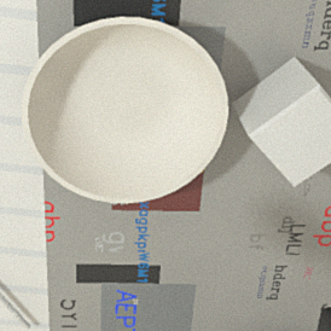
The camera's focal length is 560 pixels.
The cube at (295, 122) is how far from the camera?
0.255 m
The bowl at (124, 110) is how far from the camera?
0.280 m
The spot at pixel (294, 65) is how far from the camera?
0.272 m
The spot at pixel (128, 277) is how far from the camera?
0.342 m
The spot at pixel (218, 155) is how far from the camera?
0.303 m
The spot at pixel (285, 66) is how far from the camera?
0.276 m
